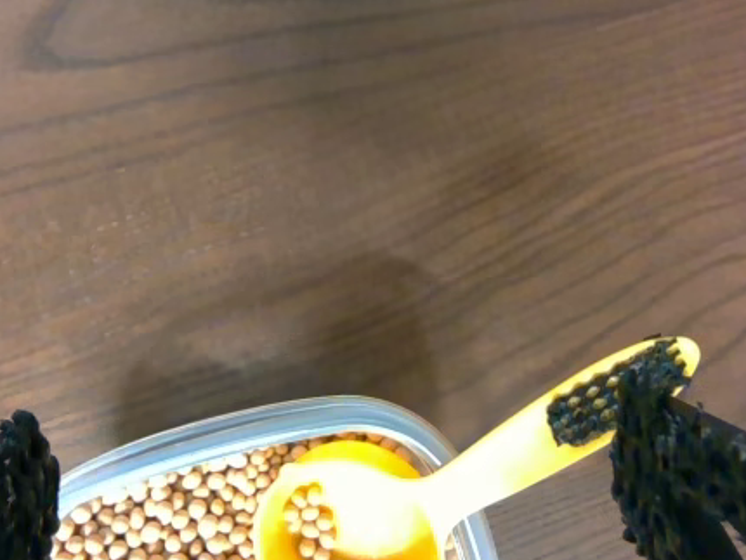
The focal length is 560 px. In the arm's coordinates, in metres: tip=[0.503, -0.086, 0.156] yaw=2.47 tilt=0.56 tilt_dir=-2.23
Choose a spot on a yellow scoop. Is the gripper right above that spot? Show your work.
Yellow scoop: pixel (398, 508)
Going straight down, the gripper lands at: (316, 397)
Gap right in the picture ≈ 0.026 m
Gap up in the picture ≈ -0.034 m
Picture right, in the arm's axes = (cos(yaw), sin(yaw)) = (cos(2.47), sin(2.47)) = (-0.783, 0.622)
Picture up, in the arm's axes = (-sin(yaw), cos(yaw)) = (-0.622, -0.783)
Move = gap right * picture right + gap up * picture up = 0.026 * (-0.783, 0.622) + (-0.034) * (-0.622, -0.783) = (0.001, 0.043) m
Target = tip + move = (0.503, -0.086) + (0.001, 0.043) = (0.504, -0.043) m
Distance to move = sqrt(0.001^2 + 0.043^2) = 0.043 m
Lined up (within 0.02 m)? 0.043 >= 0.02, so no
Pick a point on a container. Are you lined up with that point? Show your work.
Container: pixel (287, 422)
Going straight down, the gripper lands at: (316, 397)
Gap right in the picture ≈ -0.010 m
Gap up in the picture ≈ -0.008 m
Picture right, in the arm's axes = (cos(yaw), sin(yaw)) = (cos(2.47), sin(2.47)) = (-0.783, 0.622)
Picture up, in the arm's axes = (-sin(yaw), cos(yaw)) = (-0.622, -0.783)
Move = gap right * picture right + gap up * picture up = -0.010 * (-0.783, 0.622) + (-0.008) * (-0.622, -0.783) = (0.013, 0.000) m
Target = tip + move = (0.503, -0.086) + (0.013, 0.000) = (0.516, -0.086) m
Distance to move = sqrt(0.013^2 + 0.000^2) = 0.013 m
Lined up (within 0.02 m)? 0.013 < 0.02, so yes
